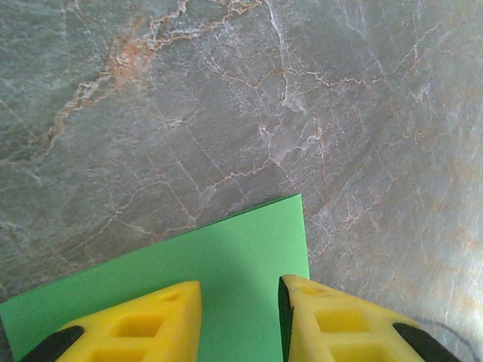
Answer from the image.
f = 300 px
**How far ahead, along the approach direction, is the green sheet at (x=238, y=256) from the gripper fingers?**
0.5 inches

